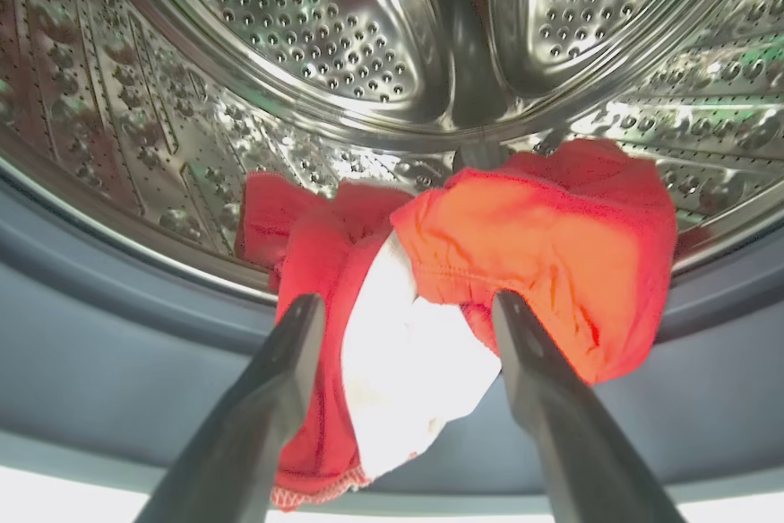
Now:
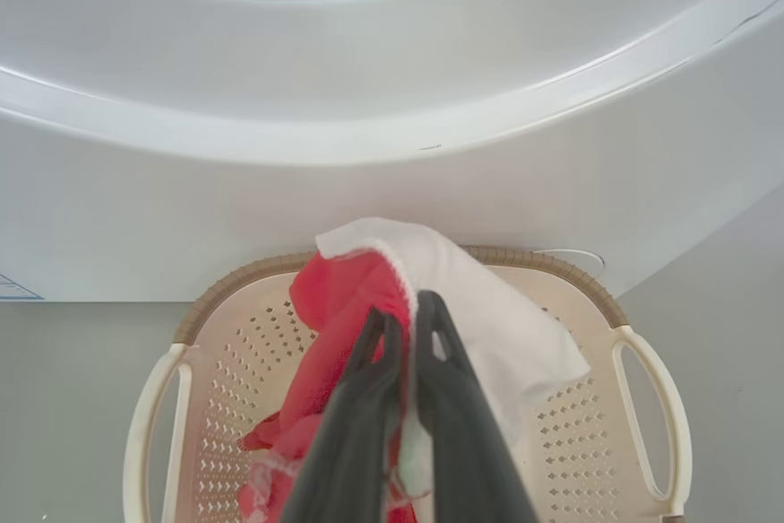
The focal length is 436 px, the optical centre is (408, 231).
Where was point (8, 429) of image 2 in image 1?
out of view
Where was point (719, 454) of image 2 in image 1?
out of view
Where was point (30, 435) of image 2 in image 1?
out of view
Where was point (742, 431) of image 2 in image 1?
out of view
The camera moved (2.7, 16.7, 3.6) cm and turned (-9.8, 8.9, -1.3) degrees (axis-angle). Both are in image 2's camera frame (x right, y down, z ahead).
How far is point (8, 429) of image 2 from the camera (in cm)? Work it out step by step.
In image 1: out of view, so can't triangulate
Depth by eye ≈ 32.8 cm
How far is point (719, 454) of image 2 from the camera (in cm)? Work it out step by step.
In image 1: out of view, so can't triangulate
Depth by eye ≈ 39.8 cm
